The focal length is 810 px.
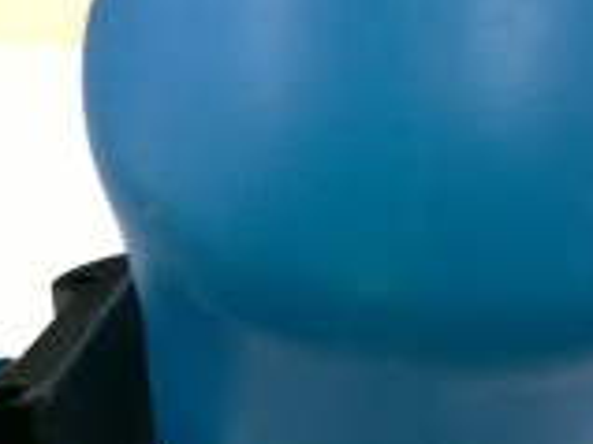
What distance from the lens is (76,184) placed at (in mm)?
319

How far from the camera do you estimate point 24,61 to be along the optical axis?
400 millimetres

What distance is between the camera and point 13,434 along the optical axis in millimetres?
70

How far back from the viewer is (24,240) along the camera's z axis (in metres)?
0.290

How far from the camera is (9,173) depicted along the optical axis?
323 mm

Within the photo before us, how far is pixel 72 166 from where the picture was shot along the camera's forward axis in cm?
33.0

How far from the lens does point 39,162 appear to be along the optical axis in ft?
1.085
